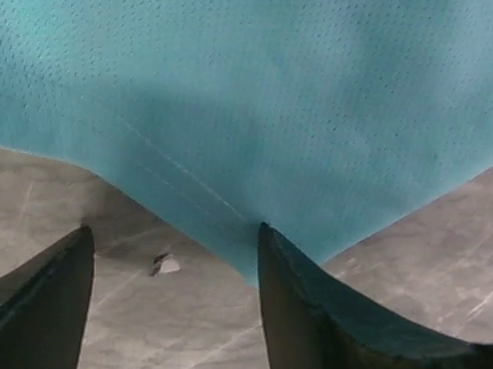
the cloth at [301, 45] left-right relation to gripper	Right.
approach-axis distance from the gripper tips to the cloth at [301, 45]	15mm.
